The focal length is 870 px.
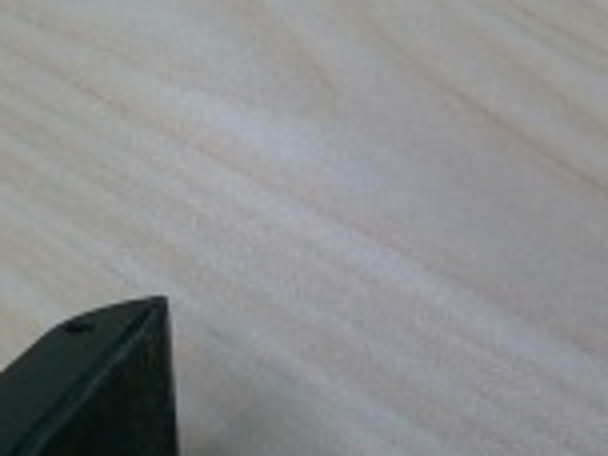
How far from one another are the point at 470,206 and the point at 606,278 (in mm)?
21

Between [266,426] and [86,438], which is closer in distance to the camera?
[86,438]

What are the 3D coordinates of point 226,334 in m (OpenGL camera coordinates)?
(-0.010, -0.014, -0.115)

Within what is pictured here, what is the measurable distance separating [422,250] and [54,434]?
0.063 m

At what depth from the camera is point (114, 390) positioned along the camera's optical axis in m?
0.076

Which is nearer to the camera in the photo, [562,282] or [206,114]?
[562,282]

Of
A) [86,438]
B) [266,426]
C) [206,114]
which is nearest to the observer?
[86,438]

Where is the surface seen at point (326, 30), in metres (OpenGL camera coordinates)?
(0.004, 0.031, -0.142)

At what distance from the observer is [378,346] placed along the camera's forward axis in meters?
0.111

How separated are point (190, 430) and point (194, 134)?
46 mm

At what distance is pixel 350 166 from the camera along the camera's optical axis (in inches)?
5.00

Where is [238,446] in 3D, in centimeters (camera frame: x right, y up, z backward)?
(-0.8, -2.7, -10.7)

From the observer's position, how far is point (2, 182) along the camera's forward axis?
13.2cm

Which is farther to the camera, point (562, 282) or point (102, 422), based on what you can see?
point (562, 282)

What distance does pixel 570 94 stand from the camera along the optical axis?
0.130 metres

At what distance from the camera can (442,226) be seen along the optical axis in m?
0.120

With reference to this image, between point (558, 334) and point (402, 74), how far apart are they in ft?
0.160

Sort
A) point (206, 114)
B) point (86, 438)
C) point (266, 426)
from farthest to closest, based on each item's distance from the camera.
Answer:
point (206, 114) → point (266, 426) → point (86, 438)

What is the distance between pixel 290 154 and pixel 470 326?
3.8 centimetres

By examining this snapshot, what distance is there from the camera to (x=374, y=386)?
108mm

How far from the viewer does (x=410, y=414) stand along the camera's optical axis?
10.6 centimetres

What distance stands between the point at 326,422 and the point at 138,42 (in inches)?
2.79

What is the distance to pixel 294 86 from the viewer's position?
136 mm
